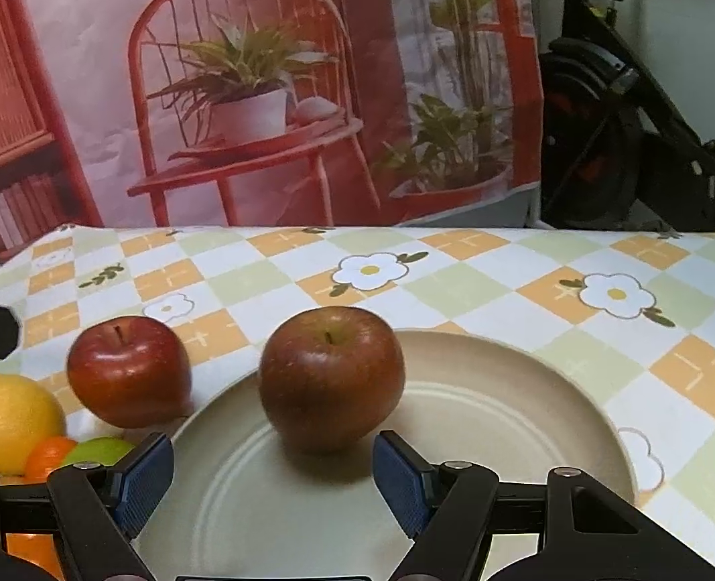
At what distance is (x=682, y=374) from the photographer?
23.3 centimetres

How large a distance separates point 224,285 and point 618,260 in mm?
308

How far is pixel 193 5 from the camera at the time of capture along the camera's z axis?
71.1cm

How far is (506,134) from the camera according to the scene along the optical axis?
1.121 m

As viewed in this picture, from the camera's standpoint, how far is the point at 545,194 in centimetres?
131.1

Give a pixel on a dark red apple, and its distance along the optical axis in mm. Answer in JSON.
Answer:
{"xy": [332, 378], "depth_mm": 195}

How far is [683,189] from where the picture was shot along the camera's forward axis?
0.936 meters

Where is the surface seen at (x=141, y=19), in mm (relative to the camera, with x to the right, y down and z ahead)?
(-334, -456, 681)

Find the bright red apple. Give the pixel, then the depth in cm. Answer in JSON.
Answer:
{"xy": [127, 370], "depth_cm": 22.1}

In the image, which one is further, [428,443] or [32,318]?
[32,318]

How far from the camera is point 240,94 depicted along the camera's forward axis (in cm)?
81.9

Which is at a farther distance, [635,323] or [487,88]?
[487,88]

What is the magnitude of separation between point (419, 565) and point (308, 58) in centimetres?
91.8

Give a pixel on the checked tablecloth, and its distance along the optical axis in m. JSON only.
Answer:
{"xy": [498, 271], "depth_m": 0.350}

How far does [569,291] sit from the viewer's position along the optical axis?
0.317 metres

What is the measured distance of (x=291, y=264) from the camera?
396 mm

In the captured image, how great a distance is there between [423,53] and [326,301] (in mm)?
801

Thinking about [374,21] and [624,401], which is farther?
[374,21]

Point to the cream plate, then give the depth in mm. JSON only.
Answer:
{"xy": [531, 412], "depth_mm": 216}

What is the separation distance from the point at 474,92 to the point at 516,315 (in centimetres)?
88.1

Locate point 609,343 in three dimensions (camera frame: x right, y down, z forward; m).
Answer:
(0.149, 0.028, 0.265)
